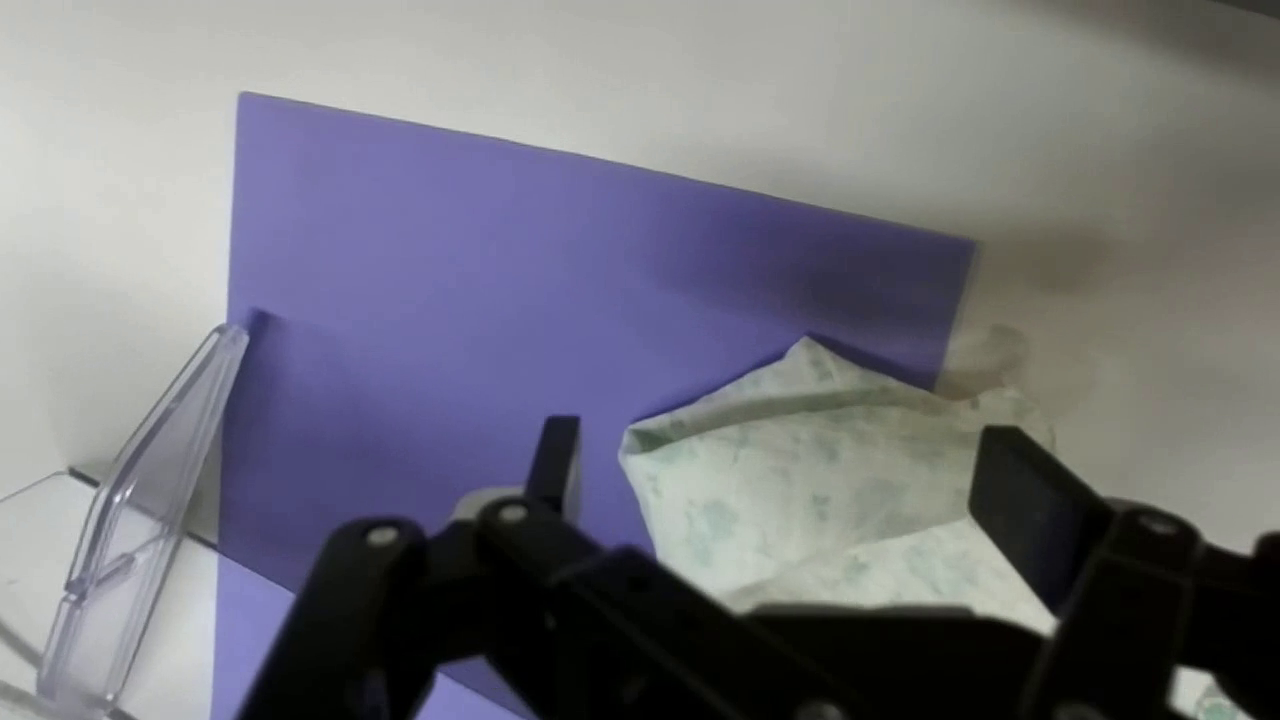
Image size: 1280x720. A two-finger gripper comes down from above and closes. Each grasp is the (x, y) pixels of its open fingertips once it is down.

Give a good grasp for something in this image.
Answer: [[94, 475], [215, 537]]

